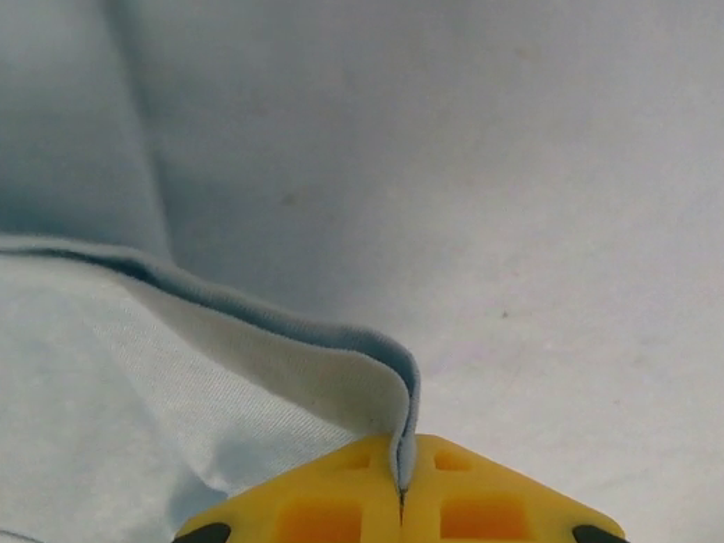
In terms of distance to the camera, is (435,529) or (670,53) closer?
(435,529)

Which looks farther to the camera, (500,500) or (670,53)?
(670,53)

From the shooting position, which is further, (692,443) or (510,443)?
(692,443)

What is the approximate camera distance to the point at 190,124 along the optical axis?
0.11 metres

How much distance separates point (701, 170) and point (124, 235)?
0.486 ft

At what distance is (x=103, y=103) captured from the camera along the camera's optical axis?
104 millimetres

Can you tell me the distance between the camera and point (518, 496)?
0.07 metres

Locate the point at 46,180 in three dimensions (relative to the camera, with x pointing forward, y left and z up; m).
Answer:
(0.108, 0.061, 0.018)

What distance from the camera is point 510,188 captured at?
0.13m

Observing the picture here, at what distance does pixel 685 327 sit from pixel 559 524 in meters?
0.14

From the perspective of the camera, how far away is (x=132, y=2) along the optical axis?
0.320ft

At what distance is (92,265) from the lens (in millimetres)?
114

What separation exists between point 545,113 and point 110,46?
0.304 ft

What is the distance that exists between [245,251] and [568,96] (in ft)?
0.27

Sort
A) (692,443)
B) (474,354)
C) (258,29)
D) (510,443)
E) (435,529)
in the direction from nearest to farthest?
(435,529)
(258,29)
(474,354)
(510,443)
(692,443)

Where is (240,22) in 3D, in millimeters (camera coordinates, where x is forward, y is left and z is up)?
(103, 23, 47)

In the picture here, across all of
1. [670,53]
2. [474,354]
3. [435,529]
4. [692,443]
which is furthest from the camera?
[692,443]

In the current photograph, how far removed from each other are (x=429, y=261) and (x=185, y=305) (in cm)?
5.9

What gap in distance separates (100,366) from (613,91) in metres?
0.14

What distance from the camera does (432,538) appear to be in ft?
0.20

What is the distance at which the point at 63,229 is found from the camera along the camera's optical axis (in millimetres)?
113

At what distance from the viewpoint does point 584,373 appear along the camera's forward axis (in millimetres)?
173

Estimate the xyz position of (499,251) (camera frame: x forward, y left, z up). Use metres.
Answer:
(0.142, -0.036, 0.005)
